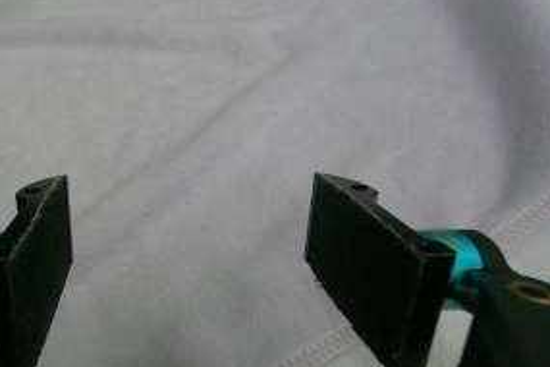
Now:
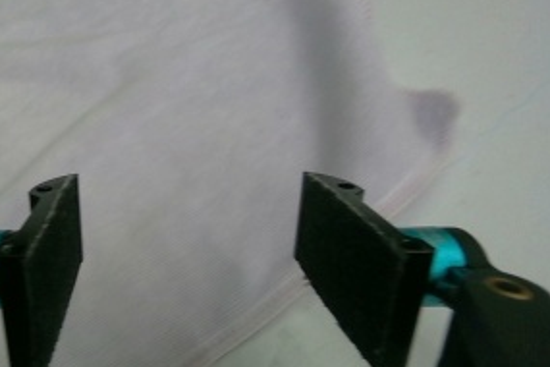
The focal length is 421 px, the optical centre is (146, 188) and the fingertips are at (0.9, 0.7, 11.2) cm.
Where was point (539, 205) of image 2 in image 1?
out of view
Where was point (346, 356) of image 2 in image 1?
out of view
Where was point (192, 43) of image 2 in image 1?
[348, 27]
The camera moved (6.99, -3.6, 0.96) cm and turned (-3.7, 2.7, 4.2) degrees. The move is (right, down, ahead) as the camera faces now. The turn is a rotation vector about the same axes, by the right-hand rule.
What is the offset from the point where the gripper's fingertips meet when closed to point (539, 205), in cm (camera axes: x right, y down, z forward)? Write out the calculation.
In image 1: out of view, so can't triangulate
Depth ≈ 14.8 cm
Right of the camera ≈ 14.0 cm
Down from the camera ≈ 0.6 cm
Offset = (right, down, depth) − fingertips = (14.0, 0.6, 14.8) − (0.9, 0.7, 11.2) = (13.1, -0.1, 3.6) cm
Would the fingertips close on that exact spot? no
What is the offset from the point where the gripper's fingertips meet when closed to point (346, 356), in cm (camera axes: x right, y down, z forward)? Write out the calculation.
In image 1: out of view, so can't triangulate
Depth ≈ 12.8 cm
Right of the camera = (x − centre x) × depth ÷ focal length = (346 − 146) × 12.8 ÷ 421 = 6.1 cm
Down from the camera = (y − centre y) × depth ÷ focal length = (356 − 188) × 12.8 ÷ 421 = 5.1 cm
Offset = (right, down, depth) − fingertips = (6.1, 5.1, 12.8) − (0.9, 0.7, 11.2) = (5.2, 4.4, 1.6) cm
Would the fingertips close on that exact spot? no
